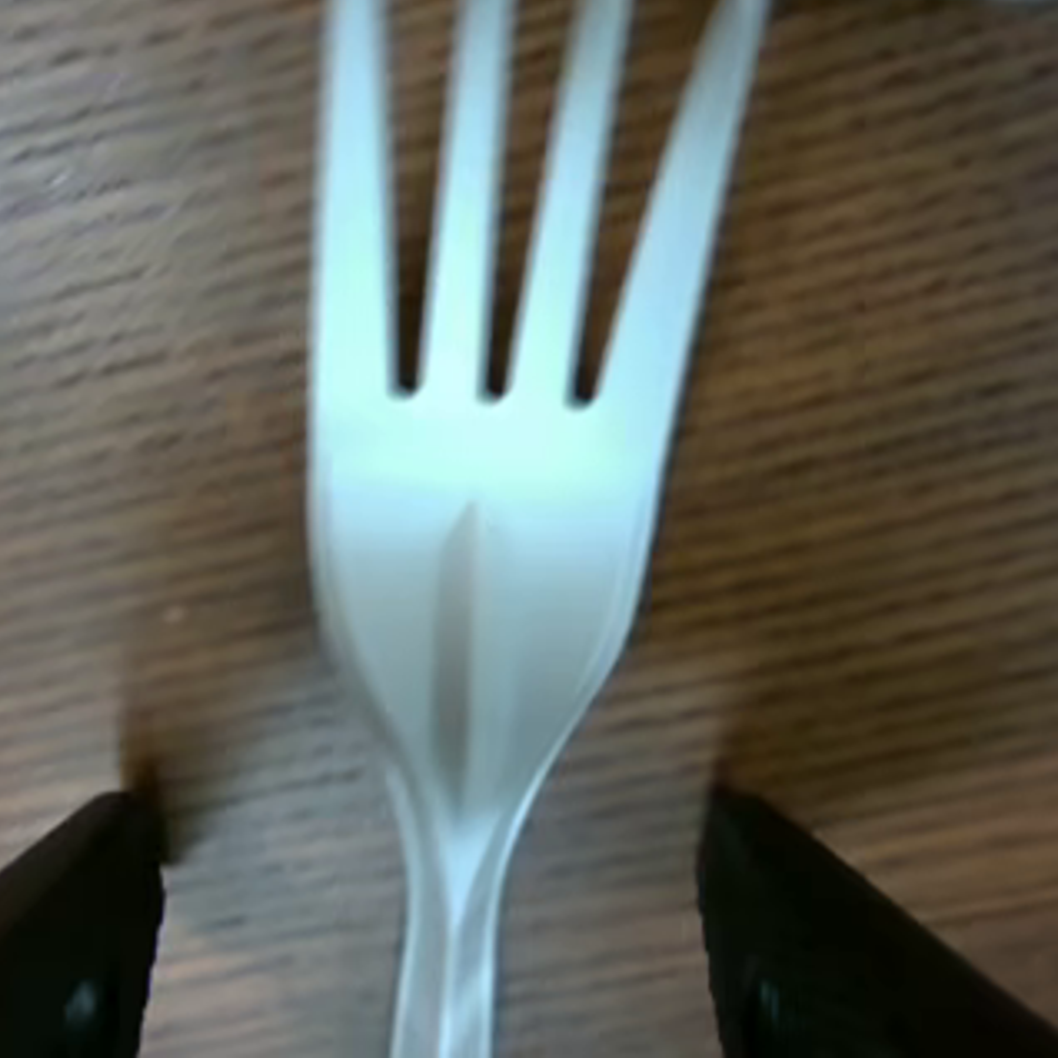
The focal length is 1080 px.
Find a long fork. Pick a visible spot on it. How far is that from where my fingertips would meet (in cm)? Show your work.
Where the fingertips would meet: at (429, 843), depth: about 9.5 cm
Long fork: at (480, 494), depth: about 8.1 cm
Forward = object depth - fingertip depth = 8.1 - 9.5 = -1.4 cm
Right of the fingertips: about 0.4 cm
Down from the fingertips: about -3.1 cm
Straight-line distance = sqrt(forward^2 + right^2 + down^2) = sqrt((-1.4)^2 + 0.4^2 + (-3.1)^2) = 3.4 cm
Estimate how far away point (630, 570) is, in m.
0.084
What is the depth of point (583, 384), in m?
0.080
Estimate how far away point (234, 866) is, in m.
0.102
